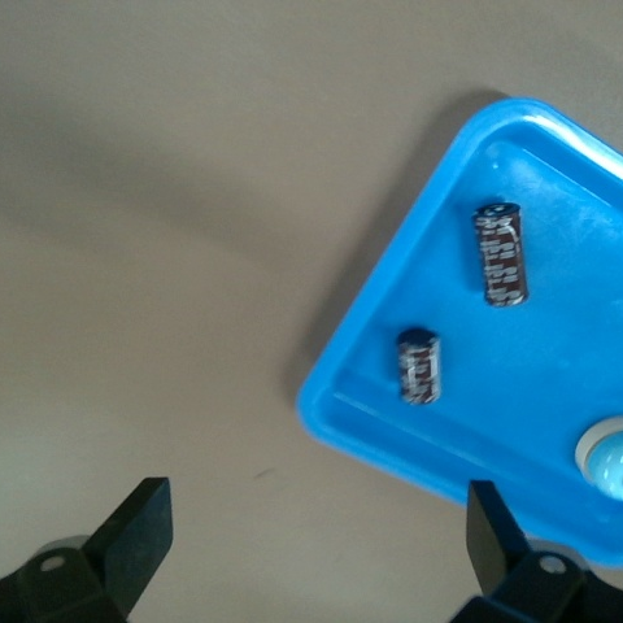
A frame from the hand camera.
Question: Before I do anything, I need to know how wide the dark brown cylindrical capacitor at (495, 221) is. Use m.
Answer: Around 0.025 m across.

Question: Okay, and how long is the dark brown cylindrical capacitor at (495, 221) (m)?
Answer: I'd say 0.065 m.

